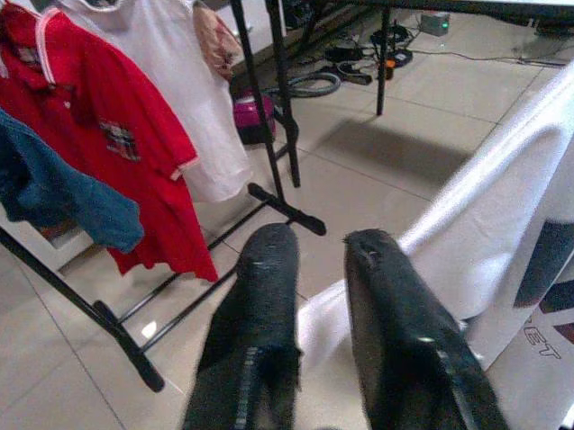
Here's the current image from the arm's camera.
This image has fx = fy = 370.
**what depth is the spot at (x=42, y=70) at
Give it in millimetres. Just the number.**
623

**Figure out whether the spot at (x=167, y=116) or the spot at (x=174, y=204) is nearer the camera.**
spot at (x=167, y=116)

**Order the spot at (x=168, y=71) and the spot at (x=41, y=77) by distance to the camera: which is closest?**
spot at (x=41, y=77)

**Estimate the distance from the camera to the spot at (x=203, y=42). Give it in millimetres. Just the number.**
729

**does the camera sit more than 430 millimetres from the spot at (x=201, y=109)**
yes

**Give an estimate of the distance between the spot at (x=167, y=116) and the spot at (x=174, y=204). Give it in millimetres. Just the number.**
204

